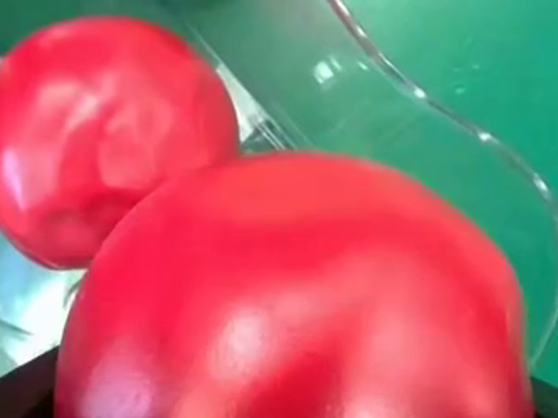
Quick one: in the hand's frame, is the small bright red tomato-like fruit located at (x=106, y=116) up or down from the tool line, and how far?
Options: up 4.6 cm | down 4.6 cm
up 4.6 cm
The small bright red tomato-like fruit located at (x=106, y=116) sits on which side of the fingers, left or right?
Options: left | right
left
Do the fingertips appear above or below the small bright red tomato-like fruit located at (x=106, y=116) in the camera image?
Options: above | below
below
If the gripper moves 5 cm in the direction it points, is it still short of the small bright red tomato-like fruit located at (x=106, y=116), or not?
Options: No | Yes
No
